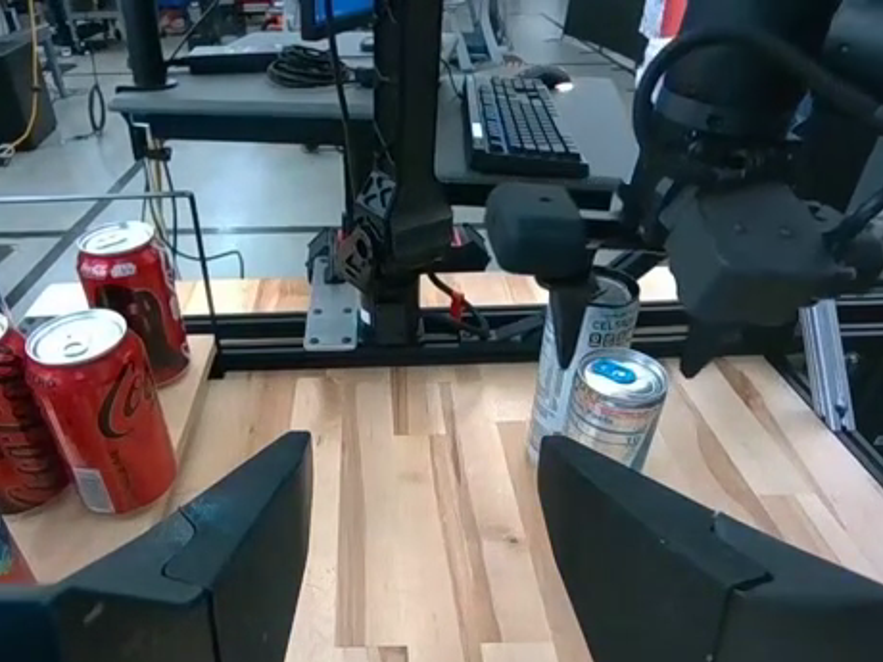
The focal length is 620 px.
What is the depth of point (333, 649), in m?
0.368
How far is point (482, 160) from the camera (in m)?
0.819
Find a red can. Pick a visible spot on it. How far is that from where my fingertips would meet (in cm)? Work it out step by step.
Where the fingertips would meet: at (428, 460), depth ≈ 11.0 cm
Red can: at (89, 373), depth ≈ 33.3 cm
Forward = object depth - fingertip depth = 33.3 - 11.0 = 22.3 cm
Right of the fingertips ≈ -16.1 cm
Down from the fingertips ≈ -0.7 cm
Straight-line distance = √(forward² + right² + down²) = √(22.3² + (-16.1)² + (-0.7)²) = 27.5 cm
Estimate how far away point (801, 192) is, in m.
0.507
